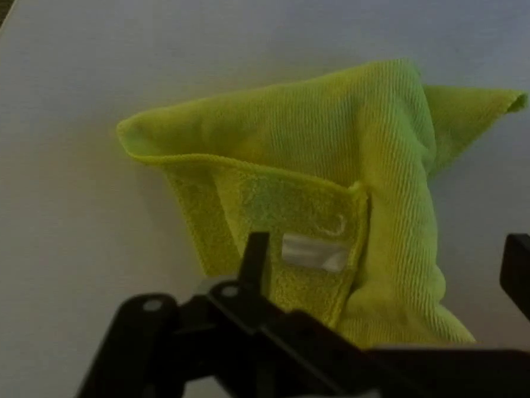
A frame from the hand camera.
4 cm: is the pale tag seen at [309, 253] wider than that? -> Nope.
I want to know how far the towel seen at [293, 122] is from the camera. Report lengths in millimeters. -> 247 mm.
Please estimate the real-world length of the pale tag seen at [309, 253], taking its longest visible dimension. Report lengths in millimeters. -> 40 mm.
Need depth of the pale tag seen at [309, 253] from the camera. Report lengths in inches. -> 10.5 in.
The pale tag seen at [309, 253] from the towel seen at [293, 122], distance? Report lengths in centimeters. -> 8.1 cm.
